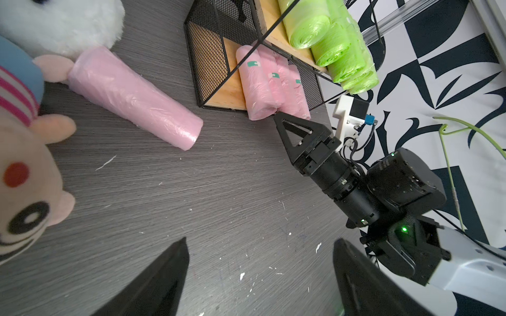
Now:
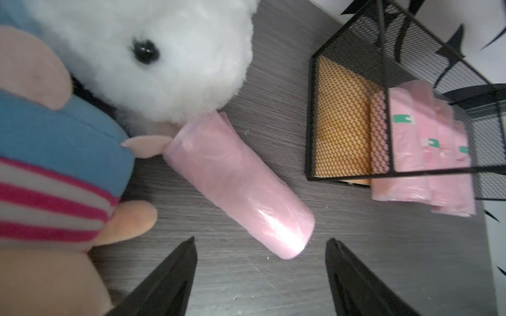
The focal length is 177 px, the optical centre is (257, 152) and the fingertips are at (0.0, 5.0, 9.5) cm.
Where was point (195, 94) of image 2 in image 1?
[84, 30]
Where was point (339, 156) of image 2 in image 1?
[220, 90]
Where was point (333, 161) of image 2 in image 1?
[216, 94]
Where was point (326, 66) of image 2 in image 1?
[196, 29]
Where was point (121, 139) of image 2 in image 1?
[31, 58]
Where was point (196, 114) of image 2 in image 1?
[88, 47]
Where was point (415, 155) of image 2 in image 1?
[264, 83]
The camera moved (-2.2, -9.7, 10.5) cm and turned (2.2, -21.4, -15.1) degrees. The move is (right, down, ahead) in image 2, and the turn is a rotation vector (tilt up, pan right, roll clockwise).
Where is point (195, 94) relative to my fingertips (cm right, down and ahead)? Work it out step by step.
In image 1: (84, 30)
Lens distortion: small, but non-square pixels can throw off triangulation
Depth by eye ≈ 10.6 cm
Right of the camera ≈ -3.7 cm
Down from the camera ≈ -3.3 cm
Offset = (right, down, depth) - fingertips = (-3.7, -3.3, 10.6) - (0.0, 5.0, 9.5) = (-3.7, -8.3, 1.1) cm
Would closing now pinch that exact spot? no
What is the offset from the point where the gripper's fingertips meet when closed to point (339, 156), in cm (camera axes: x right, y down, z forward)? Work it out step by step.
In image 1: (220, 90)
Lens distortion: small, but non-square pixels can throw off triangulation
Depth by eye ≈ 21.6 cm
Right of the camera = (x - centre x) × depth / focal length = (339 - 257) × 21.6 / 177 = 10.0 cm
Down from the camera = (y - centre y) × depth / focal length = (156 - 152) × 21.6 / 177 = 0.5 cm
Offset = (right, down, depth) - fingertips = (10.0, 0.5, 21.6) - (0.0, 5.0, 9.5) = (10.0, -4.5, 12.1) cm
Would closing now pinch that exact spot? no
